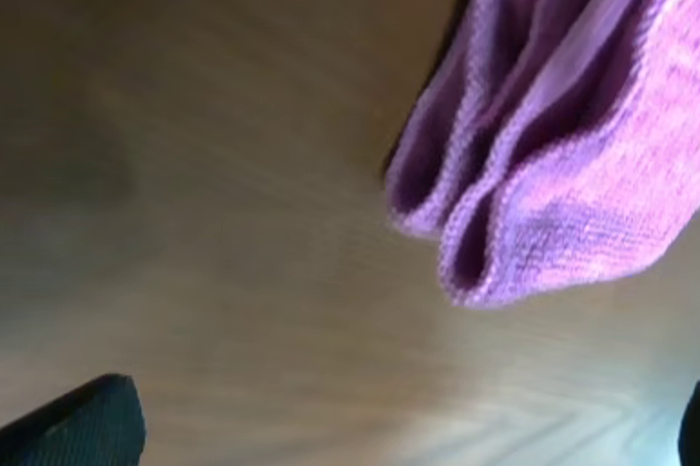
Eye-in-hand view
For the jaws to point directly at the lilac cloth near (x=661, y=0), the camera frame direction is up.
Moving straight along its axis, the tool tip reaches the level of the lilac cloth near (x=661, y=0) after 51 mm.
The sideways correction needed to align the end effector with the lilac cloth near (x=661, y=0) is 52 mm to the right.
